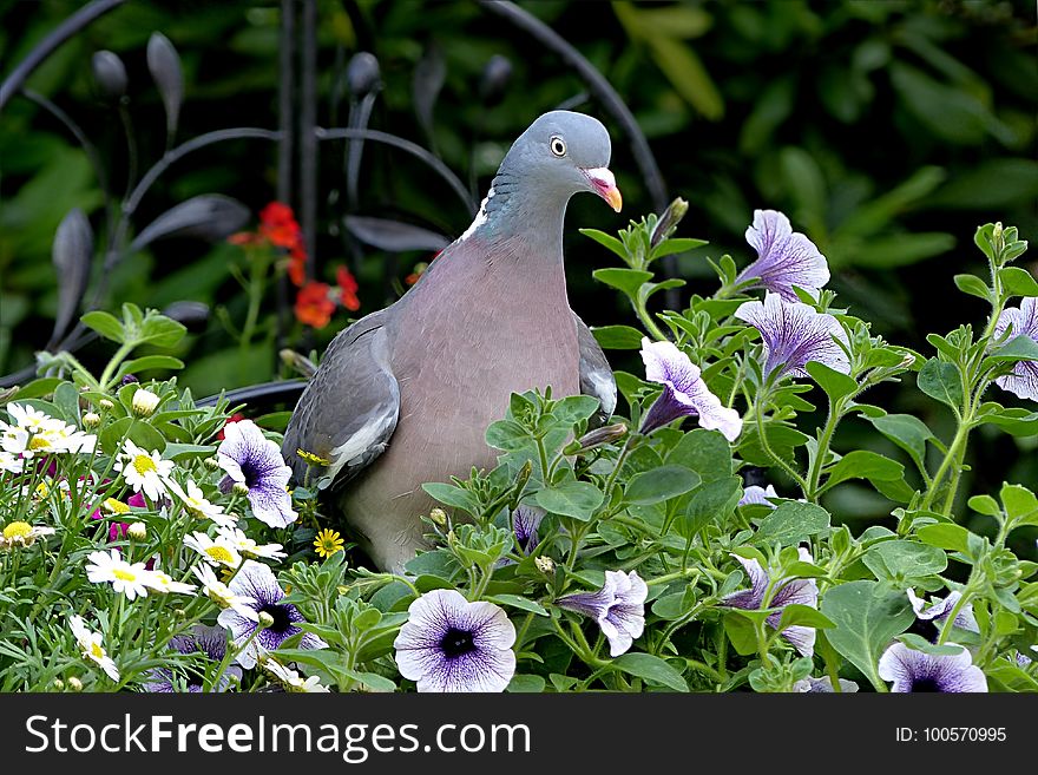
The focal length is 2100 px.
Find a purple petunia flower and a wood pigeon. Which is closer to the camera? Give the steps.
Purple petunia flower: at (455, 644), depth ≈ 103.1 cm
Wood pigeon: at (459, 348), depth ≈ 121.0 cm
Depths: 103.1 < 121.0
Closer to the camera: purple petunia flower
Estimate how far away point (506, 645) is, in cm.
103.5
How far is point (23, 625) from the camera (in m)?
1.04
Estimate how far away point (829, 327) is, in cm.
115.3
